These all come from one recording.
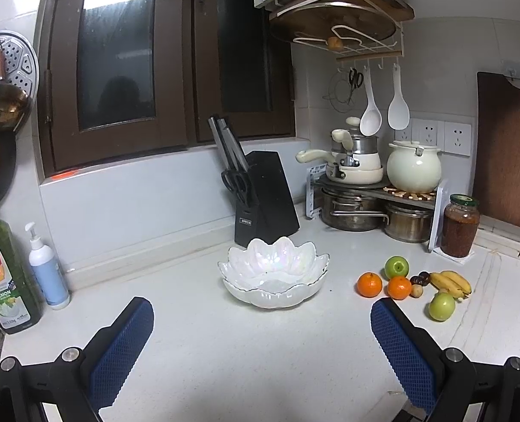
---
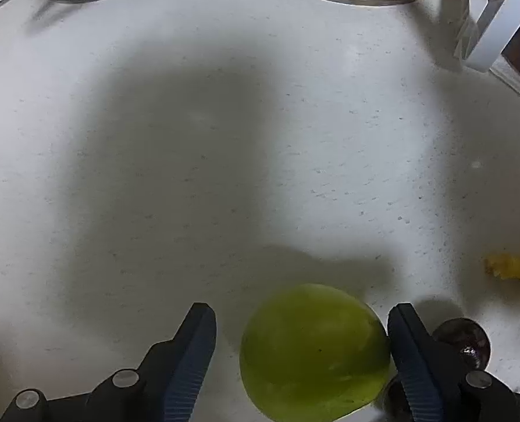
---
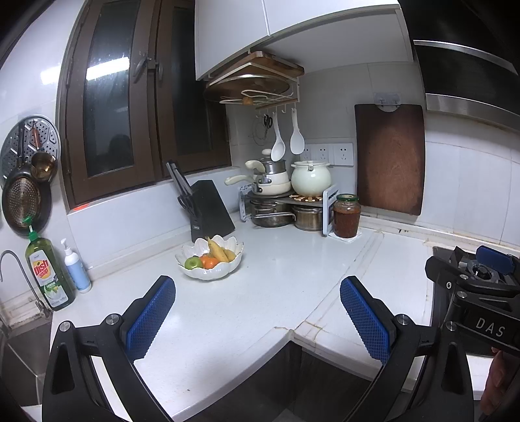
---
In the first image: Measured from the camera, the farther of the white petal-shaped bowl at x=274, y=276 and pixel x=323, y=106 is pixel x=323, y=106.
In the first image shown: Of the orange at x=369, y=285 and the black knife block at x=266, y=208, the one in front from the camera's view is the orange.
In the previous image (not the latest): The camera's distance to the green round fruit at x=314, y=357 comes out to 9.1 centimeters.
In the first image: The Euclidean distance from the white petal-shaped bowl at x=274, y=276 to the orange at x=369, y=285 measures 18.8 centimeters.
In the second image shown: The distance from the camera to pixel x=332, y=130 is 16.6 centimeters.
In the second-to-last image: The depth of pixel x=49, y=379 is 14.0 centimeters.
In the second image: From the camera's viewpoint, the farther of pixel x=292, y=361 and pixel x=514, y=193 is pixel x=514, y=193.
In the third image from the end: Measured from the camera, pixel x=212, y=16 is 58.6 centimeters away.
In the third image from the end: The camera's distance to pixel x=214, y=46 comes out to 62.2 centimeters.
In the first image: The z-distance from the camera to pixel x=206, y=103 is 65.8 centimeters.
